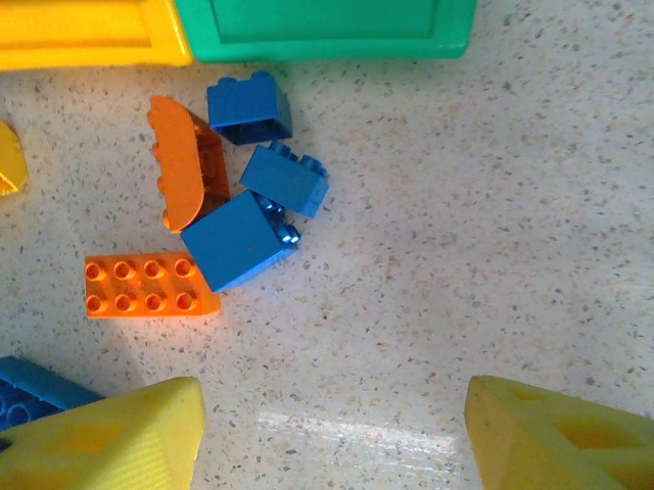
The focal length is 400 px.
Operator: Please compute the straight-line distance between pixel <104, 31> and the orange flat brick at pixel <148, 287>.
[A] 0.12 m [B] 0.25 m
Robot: A
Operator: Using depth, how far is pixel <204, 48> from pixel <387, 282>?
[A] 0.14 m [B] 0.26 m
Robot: A
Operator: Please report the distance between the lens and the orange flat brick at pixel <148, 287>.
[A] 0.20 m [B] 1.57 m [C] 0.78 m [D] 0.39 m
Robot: A
